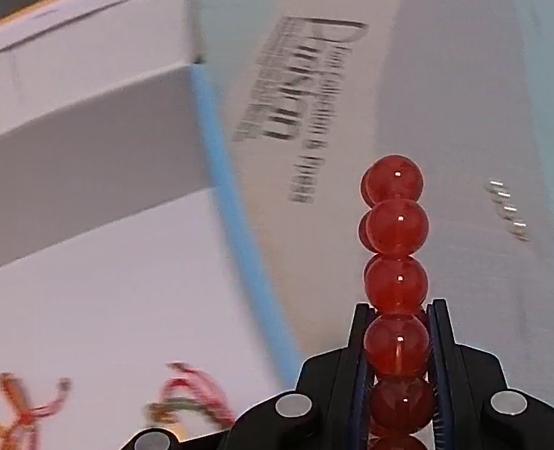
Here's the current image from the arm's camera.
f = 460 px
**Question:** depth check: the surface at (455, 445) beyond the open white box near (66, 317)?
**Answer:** no

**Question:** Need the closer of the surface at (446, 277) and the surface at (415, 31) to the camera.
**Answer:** the surface at (446, 277)

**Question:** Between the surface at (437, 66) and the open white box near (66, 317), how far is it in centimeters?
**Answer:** 40.9 cm

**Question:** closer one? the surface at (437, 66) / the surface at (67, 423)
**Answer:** the surface at (67, 423)

